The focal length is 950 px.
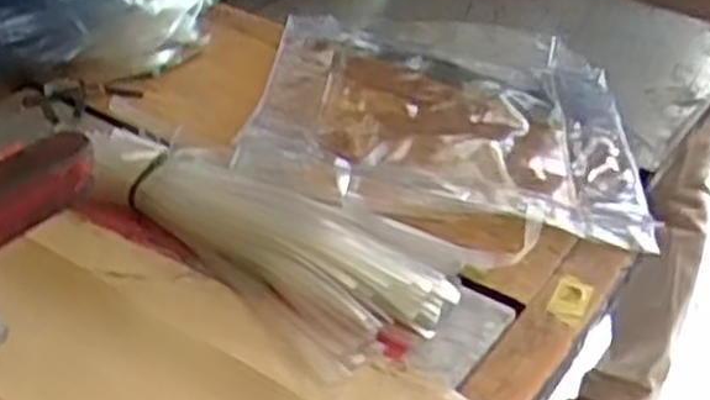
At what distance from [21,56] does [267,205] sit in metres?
0.254

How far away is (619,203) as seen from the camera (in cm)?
63.9

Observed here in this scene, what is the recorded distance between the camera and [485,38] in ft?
2.898

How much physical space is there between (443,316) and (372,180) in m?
0.127

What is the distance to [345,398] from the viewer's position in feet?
1.522

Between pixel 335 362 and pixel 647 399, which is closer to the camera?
pixel 335 362

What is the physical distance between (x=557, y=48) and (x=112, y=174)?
1.494 feet

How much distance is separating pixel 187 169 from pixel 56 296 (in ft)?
0.417

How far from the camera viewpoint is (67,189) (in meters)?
0.462

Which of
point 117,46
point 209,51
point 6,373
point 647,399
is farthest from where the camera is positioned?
point 647,399

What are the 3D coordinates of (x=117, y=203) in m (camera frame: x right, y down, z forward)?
(-0.142, 0.002, 0.561)

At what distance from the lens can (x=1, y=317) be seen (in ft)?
1.538

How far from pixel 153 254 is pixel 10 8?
0.826 feet

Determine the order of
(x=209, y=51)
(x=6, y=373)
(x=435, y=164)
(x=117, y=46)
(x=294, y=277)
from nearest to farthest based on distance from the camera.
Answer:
(x=6, y=373) < (x=294, y=277) < (x=435, y=164) < (x=117, y=46) < (x=209, y=51)

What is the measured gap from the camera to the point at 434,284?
20.88 inches

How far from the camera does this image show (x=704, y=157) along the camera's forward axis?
155.3 cm

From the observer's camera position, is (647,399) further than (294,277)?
Yes

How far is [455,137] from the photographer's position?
2.263 ft

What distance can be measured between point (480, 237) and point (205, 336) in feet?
0.663

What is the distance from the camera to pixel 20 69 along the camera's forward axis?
688mm

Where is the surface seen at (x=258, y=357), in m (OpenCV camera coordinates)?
(-0.048, 0.079, 0.472)

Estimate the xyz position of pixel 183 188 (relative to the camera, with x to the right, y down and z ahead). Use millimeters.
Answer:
(-103, -7, 564)

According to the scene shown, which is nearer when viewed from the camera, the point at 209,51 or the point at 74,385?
the point at 74,385
